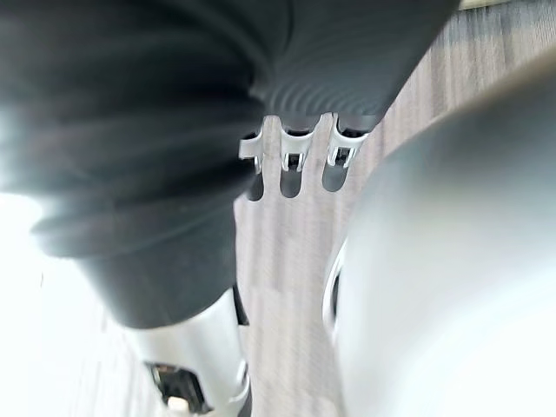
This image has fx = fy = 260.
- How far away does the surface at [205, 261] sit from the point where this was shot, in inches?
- Approx. 2.7 in.
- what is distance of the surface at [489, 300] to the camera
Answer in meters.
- Approx. 0.139 m.
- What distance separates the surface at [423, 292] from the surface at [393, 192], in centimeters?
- Approx. 7.6 cm.
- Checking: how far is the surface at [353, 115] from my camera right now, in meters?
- Approx. 0.095 m.
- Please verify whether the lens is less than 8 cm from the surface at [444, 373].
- No.
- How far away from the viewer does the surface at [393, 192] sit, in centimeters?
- Approx. 20.3 cm.
